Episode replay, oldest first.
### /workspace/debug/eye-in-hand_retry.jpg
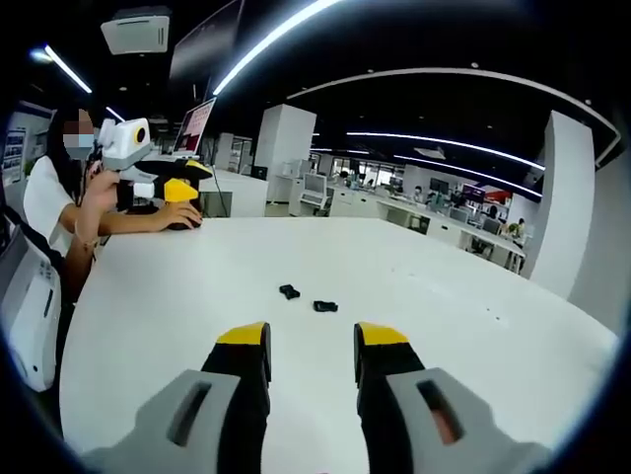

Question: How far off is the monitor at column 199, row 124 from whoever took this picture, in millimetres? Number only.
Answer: 656

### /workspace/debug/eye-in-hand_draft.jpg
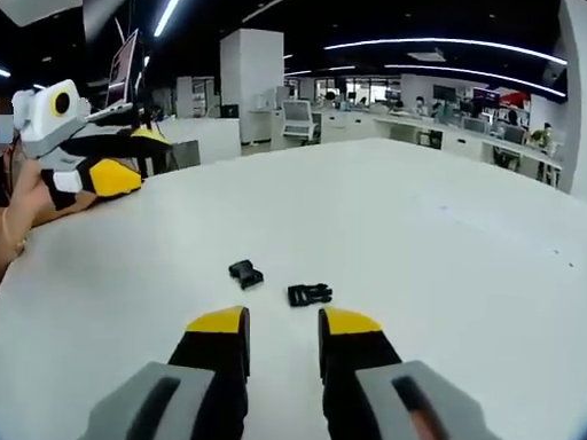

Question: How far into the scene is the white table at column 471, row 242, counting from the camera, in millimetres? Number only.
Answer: 229

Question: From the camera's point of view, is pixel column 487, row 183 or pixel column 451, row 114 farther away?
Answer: pixel column 451, row 114

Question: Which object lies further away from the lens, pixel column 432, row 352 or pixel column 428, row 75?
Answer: pixel column 428, row 75

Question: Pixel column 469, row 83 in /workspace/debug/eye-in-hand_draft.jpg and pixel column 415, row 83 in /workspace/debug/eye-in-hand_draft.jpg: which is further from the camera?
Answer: pixel column 415, row 83 in /workspace/debug/eye-in-hand_draft.jpg

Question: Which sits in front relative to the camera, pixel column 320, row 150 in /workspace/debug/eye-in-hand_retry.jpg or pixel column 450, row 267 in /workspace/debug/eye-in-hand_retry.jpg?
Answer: pixel column 450, row 267 in /workspace/debug/eye-in-hand_retry.jpg

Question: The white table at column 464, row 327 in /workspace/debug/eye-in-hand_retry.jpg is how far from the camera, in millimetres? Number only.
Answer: 250

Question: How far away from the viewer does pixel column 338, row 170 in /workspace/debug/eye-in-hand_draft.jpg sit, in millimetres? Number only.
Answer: 484

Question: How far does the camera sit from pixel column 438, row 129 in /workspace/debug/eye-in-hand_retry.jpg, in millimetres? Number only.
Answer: 3481

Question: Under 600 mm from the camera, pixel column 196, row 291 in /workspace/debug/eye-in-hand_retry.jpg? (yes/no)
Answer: yes

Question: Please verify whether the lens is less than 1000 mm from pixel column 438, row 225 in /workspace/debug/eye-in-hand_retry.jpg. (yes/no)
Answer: no

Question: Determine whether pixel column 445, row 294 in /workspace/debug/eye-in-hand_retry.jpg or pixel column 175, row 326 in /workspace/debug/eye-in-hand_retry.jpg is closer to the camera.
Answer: pixel column 175, row 326 in /workspace/debug/eye-in-hand_retry.jpg

